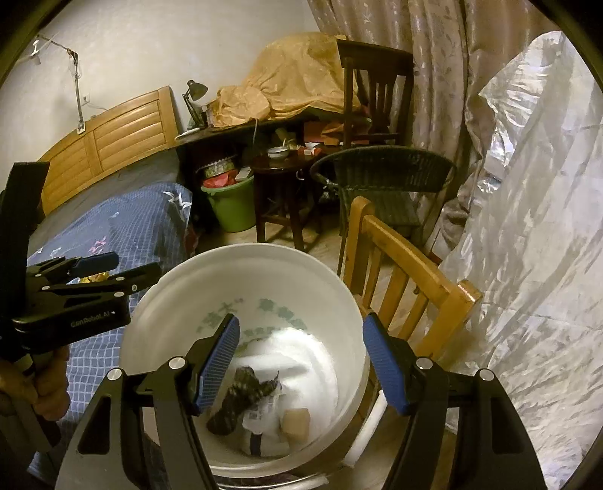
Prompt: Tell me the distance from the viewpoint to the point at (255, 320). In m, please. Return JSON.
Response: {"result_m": 0.364}

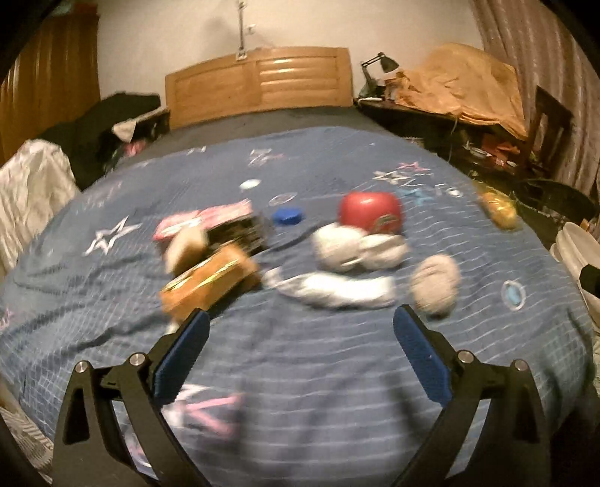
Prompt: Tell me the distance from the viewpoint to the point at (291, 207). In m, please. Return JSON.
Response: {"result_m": 0.360}

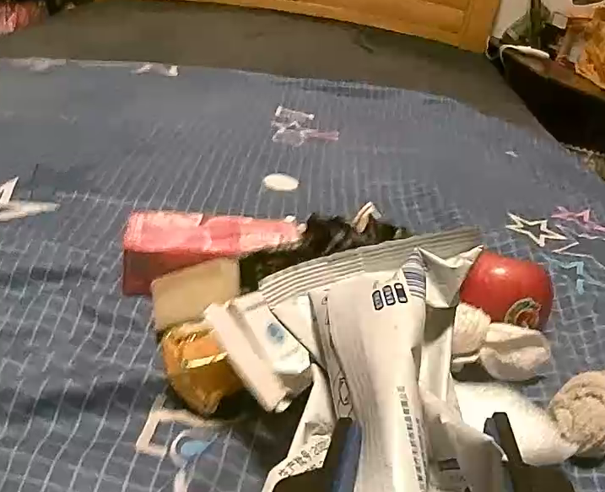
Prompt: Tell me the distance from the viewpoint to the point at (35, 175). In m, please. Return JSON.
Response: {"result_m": 0.499}

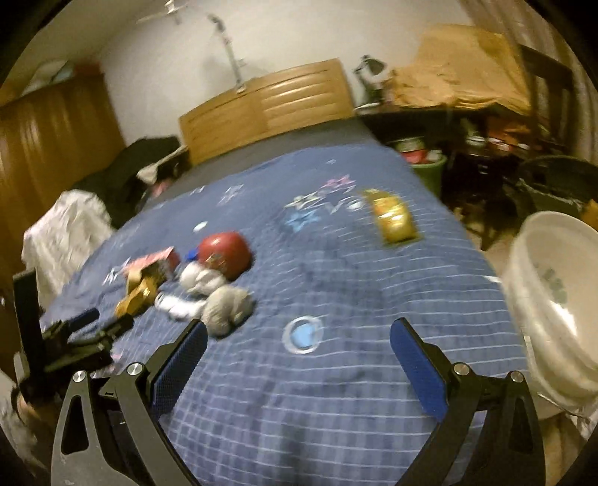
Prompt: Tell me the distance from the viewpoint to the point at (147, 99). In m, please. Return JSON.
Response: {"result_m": 1.537}

